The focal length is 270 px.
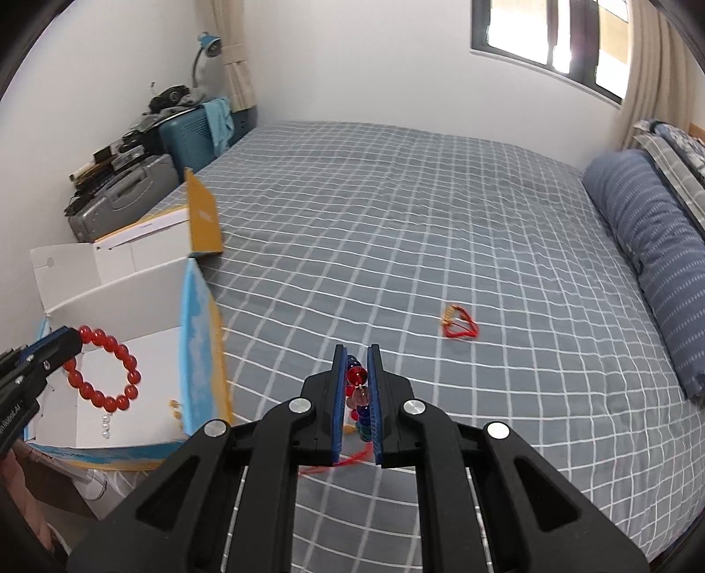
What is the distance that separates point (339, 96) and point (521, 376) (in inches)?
47.06

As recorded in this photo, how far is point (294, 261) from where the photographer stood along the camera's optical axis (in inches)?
19.22

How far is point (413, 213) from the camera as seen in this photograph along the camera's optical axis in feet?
2.020

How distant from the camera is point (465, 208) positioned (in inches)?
25.25

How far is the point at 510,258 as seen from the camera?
507 millimetres

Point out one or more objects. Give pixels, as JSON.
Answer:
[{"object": "blue gooseneck lamp", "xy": [206, 48]}, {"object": "blue striped bolster pillow", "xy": [651, 264]}]

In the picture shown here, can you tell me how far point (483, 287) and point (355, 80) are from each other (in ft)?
3.301

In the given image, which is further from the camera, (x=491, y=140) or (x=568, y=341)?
(x=491, y=140)

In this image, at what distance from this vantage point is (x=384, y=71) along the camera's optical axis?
83.9 cm

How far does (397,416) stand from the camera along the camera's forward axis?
7.3cm

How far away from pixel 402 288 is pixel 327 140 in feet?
2.536

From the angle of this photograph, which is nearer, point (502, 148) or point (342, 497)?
point (342, 497)

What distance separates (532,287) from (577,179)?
0.763 meters

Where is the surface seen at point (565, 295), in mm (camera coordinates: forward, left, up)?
(424, -404, -15)

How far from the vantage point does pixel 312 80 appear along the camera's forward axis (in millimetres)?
926

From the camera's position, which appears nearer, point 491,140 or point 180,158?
point 180,158

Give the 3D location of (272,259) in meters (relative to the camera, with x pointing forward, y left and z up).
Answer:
(0.494, 0.167, 0.053)

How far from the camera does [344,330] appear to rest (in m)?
0.377
